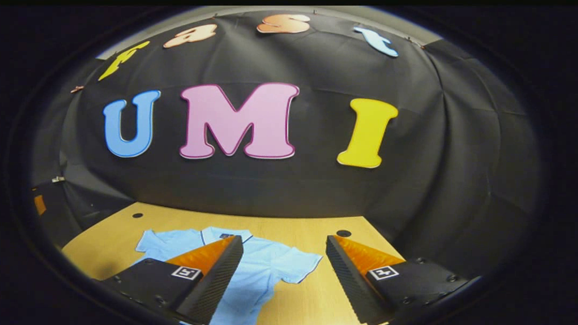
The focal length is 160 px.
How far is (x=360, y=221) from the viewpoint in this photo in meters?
0.63

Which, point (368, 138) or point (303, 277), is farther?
point (368, 138)

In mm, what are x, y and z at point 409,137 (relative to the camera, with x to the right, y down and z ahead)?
(493, -136, 505)

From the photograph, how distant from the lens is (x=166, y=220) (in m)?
0.49

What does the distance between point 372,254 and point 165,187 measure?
753 millimetres

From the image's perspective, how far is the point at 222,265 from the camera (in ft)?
0.26

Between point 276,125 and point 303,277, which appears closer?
point 303,277

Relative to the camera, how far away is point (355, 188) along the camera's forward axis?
60.0 cm

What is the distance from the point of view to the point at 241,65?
38.4 cm

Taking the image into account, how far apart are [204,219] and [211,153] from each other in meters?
0.33

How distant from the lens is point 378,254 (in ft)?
0.28

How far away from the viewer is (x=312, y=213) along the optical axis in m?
0.64

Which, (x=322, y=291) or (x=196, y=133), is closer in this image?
(x=322, y=291)

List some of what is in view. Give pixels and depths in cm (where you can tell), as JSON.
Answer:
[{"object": "tabletop", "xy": [310, 300]}, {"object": "shirt", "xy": [256, 279], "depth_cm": 28.4}]

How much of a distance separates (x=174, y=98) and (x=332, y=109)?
0.53m

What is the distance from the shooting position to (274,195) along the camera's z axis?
591mm

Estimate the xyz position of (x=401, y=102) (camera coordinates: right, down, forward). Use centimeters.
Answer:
(43.2, -28.0, 45.0)

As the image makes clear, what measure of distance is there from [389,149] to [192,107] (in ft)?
2.34
